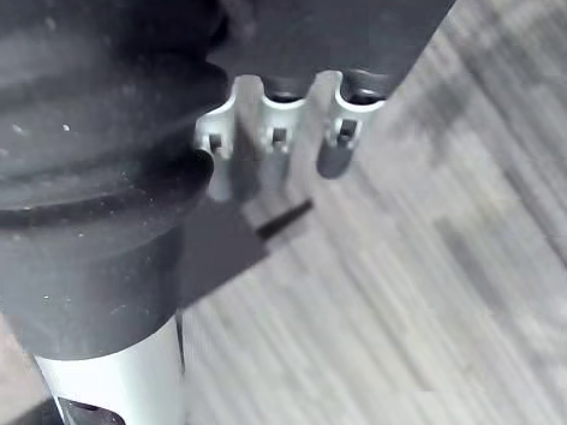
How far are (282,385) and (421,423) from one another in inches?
15.54

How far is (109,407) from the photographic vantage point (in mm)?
75

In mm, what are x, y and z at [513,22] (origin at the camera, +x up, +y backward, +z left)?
(251, -530, -302)

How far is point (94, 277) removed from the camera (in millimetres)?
59

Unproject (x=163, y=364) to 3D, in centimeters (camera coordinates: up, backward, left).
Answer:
(-3.5, -8.0, 2.7)

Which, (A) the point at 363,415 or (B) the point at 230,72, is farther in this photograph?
(A) the point at 363,415

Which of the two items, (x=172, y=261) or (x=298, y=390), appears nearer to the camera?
(x=172, y=261)

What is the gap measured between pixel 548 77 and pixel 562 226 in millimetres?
205

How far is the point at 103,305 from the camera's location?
0.063 meters

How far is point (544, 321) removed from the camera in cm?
60.8

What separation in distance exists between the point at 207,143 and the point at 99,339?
0.086 m

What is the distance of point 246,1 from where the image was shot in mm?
64

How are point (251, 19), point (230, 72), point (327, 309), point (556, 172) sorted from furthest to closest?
point (327, 309)
point (556, 172)
point (230, 72)
point (251, 19)

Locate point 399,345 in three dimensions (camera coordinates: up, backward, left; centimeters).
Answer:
(-27.8, -78.8, -24.3)

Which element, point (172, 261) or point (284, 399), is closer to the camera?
point (172, 261)

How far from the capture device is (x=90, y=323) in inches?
2.52

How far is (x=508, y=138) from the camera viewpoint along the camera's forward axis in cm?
56.8

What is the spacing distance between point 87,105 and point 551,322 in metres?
0.732

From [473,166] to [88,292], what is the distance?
64.0 cm

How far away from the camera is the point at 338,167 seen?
181 millimetres

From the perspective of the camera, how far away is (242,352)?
113.0 centimetres

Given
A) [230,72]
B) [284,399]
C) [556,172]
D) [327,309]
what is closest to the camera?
[230,72]

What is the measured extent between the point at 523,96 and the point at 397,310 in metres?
0.430
